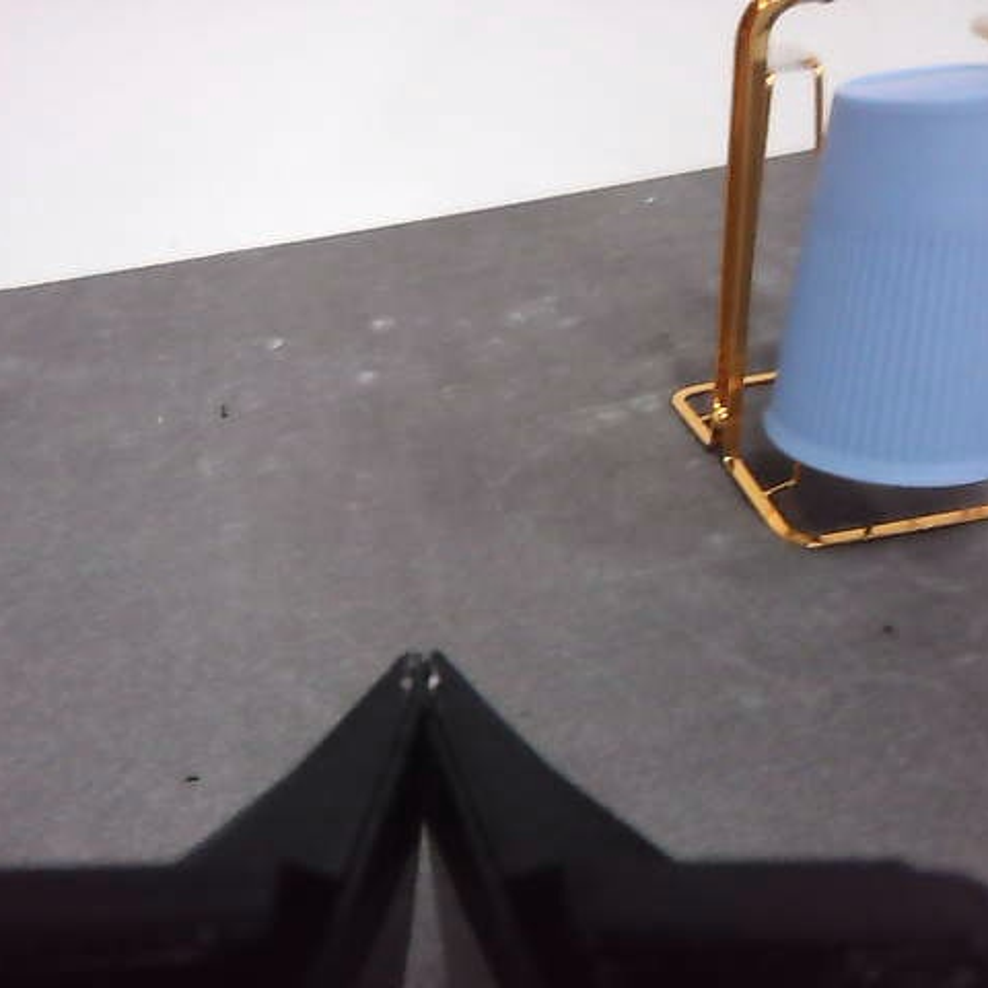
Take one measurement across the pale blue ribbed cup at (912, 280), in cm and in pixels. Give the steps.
True span ≈ 12.0 cm
Opposite edges: (902, 485), (924, 68)
Span in the image = √((924 - 902)² + (485 - 68)²) = 418 px
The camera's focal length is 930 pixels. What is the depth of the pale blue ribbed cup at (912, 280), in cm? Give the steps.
Depth = focal length × true span / span in the image = 930 × 12.0 / 418 = 26.7 cm
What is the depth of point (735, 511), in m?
0.36
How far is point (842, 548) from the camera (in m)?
0.33
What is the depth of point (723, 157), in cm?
73.7
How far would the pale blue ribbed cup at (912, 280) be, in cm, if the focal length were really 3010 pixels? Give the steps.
Depth = focal length × true span / span in the image = 3010 × 12.0 / 418 = 86.4 cm
